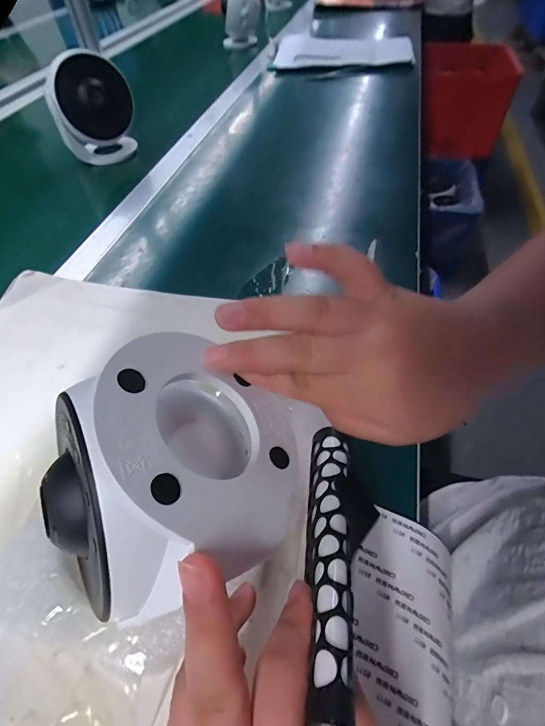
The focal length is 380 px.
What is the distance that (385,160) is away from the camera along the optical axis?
540mm

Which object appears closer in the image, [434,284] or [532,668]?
[532,668]

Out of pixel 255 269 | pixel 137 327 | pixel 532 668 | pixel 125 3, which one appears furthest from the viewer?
pixel 125 3

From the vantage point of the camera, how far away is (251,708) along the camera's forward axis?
4.71 inches

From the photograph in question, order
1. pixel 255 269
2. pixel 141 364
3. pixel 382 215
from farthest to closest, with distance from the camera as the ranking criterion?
pixel 382 215 → pixel 255 269 → pixel 141 364

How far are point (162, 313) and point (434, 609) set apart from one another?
31.9cm

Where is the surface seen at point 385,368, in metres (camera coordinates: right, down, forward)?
(0.049, 0.002, 0.164)

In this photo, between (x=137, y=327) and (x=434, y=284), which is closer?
(x=137, y=327)

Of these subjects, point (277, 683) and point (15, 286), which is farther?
point (15, 286)

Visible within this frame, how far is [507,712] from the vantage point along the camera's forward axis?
0.684ft

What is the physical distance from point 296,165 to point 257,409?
501 millimetres

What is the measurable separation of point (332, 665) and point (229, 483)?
0.220 ft

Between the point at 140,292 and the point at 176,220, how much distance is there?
138 mm

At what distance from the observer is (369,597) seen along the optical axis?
0.211 meters

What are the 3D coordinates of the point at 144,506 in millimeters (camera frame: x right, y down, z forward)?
(-41, 46, 121)

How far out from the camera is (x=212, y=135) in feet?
2.017

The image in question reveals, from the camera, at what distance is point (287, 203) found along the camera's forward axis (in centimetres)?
50.4

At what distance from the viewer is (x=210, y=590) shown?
0.389 ft

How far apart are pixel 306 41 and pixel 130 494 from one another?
3.463ft

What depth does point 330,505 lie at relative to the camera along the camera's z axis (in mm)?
178

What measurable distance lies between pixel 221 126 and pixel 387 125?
0.272 meters

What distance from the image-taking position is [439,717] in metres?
0.190

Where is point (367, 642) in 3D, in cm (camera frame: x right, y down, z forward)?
(5.0, 14.6, 19.8)
